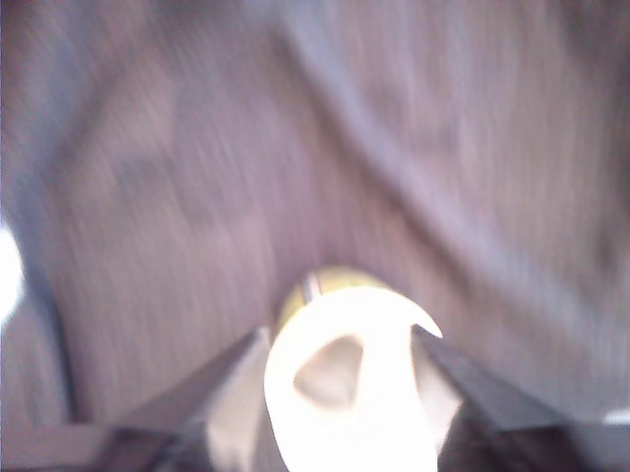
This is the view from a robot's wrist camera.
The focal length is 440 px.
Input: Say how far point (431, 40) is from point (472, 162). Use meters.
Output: 0.070 meters
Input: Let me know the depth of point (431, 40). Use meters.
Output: 0.245 meters
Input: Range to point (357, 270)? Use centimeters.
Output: 24.3 centimeters
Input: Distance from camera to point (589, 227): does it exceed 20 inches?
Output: no
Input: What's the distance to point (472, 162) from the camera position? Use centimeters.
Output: 25.1 centimeters
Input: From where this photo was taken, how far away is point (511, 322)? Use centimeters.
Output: 25.6 centimeters
